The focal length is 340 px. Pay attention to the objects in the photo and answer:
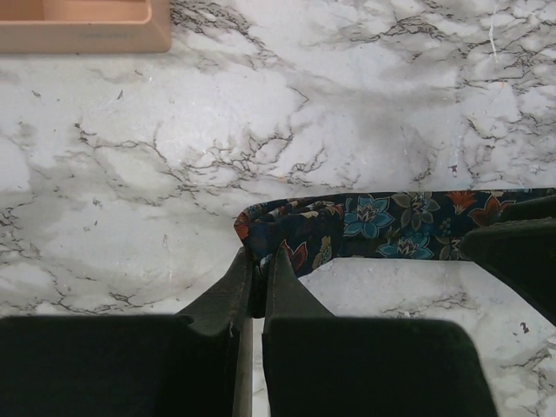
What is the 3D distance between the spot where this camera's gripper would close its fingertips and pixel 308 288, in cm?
11.0

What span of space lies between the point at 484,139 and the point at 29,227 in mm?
331

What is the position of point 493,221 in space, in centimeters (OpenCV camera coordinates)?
(15.0, 0.7, 23.8)

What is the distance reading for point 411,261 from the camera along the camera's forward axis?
0.252 metres

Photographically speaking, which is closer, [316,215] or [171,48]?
[316,215]

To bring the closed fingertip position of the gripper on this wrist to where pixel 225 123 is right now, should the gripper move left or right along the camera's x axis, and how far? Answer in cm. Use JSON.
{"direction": "left", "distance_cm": 3.2}

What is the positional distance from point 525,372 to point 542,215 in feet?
0.537

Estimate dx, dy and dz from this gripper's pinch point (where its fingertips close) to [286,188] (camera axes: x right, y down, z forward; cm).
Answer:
(1.1, -3.6, 9.3)

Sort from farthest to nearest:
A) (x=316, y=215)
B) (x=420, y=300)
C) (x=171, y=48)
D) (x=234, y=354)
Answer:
(x=420, y=300) > (x=171, y=48) > (x=316, y=215) > (x=234, y=354)

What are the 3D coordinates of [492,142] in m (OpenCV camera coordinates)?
(0.155, -0.052, 0.247)

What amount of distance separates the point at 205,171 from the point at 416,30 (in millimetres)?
178

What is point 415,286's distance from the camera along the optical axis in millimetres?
254

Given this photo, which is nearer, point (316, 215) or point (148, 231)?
point (316, 215)

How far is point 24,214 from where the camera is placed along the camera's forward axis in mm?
234

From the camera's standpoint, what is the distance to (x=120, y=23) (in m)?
0.187

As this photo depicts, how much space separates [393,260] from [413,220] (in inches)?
1.38

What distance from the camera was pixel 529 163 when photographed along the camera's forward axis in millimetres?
250

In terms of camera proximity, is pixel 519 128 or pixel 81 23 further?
pixel 519 128

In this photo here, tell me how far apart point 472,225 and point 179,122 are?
0.709 feet

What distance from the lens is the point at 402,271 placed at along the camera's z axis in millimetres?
252

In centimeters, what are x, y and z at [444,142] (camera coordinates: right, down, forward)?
(11.9, -5.1, 24.5)

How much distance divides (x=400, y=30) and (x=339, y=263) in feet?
0.559

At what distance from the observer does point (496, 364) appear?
0.863 ft

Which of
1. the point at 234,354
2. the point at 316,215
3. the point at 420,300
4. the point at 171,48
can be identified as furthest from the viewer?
the point at 420,300

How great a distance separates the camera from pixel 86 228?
23.7 centimetres

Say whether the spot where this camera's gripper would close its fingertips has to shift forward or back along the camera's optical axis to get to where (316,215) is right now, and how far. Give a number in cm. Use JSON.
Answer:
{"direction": "forward", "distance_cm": 2.5}

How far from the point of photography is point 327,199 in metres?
0.229
